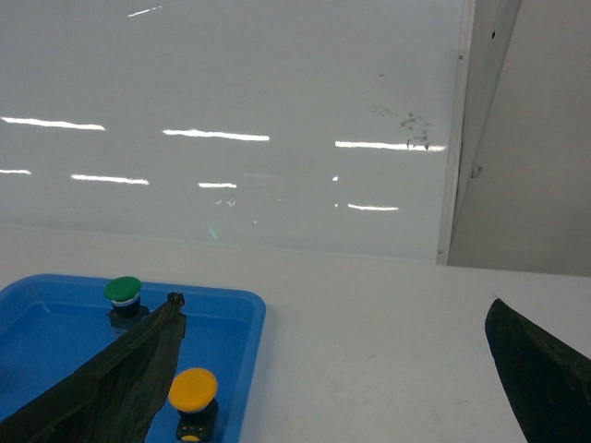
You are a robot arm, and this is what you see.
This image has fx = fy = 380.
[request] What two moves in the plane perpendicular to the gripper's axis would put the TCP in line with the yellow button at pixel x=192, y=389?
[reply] 9.8 centimeters left; 18.9 centimeters down
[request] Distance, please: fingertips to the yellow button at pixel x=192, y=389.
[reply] about 24.4 centimeters
